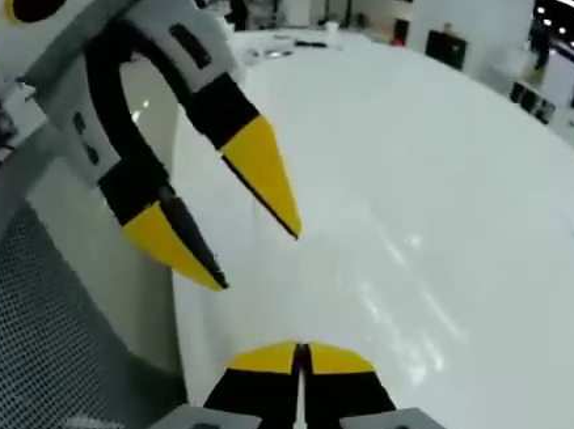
The tabletop at [468, 212] appears at a camera distance of 30.4cm.
Along the camera's viewing axis, pixel [155, 232] is 10.3cm out.
Pixel [138, 209] sits 10.1cm from the camera.
Pixel [95, 93] appears at a camera distance of 8.7cm.
In the depth comparison of pixel [350, 151] and pixel [359, 289], the closer one is pixel [359, 289].
The image puts pixel [345, 369] at a depth of 7.9cm.
